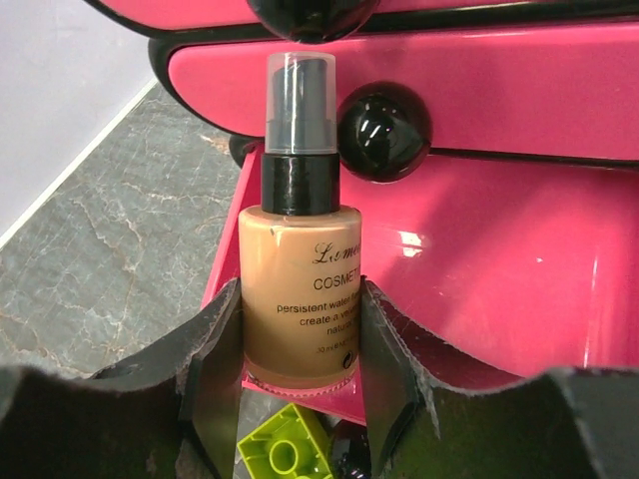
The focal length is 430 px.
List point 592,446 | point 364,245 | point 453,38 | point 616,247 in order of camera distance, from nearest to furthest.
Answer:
point 592,446
point 453,38
point 616,247
point 364,245

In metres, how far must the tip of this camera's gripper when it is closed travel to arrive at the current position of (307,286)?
0.03

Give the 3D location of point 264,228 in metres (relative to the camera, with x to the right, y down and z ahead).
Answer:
(-0.015, -0.003, 0.115)

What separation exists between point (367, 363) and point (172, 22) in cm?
12.0

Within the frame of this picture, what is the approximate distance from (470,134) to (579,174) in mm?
78

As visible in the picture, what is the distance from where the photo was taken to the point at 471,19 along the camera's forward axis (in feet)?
0.34

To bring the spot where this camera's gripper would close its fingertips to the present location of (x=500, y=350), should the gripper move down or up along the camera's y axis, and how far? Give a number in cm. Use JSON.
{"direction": "down", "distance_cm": 2.7}

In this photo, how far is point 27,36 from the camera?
1.113 ft

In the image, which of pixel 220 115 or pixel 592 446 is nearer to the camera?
pixel 592 446

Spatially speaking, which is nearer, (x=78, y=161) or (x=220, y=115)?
(x=220, y=115)

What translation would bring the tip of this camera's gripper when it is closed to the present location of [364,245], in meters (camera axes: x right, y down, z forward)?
(0.028, -0.014, 0.061)

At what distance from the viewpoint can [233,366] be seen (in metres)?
0.10

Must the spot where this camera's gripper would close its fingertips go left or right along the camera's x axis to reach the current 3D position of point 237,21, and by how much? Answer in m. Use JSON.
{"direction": "left", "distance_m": 0.019}

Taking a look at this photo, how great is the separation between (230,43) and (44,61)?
0.31 m

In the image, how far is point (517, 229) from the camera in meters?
0.19

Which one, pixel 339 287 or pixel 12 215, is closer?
pixel 339 287

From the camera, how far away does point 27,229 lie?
33.3cm

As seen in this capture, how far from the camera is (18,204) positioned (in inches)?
15.54

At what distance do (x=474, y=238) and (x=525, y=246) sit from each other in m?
0.02

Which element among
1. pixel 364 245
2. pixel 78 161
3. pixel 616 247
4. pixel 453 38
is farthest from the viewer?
pixel 78 161

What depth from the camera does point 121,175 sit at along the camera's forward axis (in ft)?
1.04

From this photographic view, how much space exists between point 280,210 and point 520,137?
0.251 ft

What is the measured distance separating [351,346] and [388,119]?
67 mm

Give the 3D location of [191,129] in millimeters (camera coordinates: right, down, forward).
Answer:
(-93, -80, 310)

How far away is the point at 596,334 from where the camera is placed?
0.16 m

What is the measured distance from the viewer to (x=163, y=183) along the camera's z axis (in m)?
0.30

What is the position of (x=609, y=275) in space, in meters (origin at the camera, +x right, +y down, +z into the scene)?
(0.110, 0.014, 0.165)
